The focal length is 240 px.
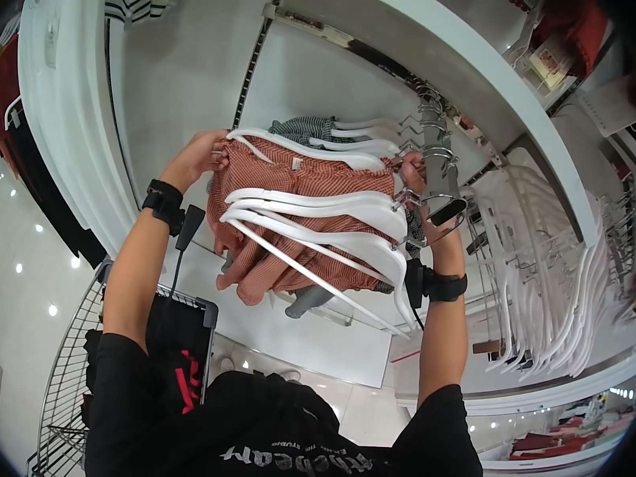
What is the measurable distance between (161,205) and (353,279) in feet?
1.237

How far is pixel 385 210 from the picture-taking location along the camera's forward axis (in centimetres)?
28.9

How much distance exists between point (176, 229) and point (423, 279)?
357mm

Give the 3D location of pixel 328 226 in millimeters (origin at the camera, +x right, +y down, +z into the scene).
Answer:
(19, -22, 423)

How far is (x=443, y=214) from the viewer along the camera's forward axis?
0.183 metres

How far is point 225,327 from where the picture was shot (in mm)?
1098

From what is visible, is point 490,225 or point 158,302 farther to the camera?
point 158,302

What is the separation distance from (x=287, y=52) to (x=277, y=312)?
1.107m

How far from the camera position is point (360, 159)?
1.044 feet

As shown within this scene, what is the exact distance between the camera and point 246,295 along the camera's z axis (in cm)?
64.5

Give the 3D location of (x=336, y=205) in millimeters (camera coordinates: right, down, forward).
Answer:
(23, -42, 304)

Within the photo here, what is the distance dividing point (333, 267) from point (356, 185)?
0.196 meters

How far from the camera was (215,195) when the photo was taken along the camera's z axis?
44.4cm

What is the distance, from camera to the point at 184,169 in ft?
0.999

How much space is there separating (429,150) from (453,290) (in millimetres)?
182

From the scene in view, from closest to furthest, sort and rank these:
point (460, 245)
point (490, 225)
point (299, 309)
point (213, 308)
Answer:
point (460, 245) → point (490, 225) → point (213, 308) → point (299, 309)

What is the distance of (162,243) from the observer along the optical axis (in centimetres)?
27.6

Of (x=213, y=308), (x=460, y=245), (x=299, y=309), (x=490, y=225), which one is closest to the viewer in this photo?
(x=460, y=245)

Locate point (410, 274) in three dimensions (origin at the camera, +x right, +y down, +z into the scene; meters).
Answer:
(0.133, 0.052, 0.330)

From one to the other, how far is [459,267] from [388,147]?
0.211 m

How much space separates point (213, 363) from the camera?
1111mm

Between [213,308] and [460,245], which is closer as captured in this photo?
[460,245]

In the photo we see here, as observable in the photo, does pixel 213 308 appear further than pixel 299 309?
No
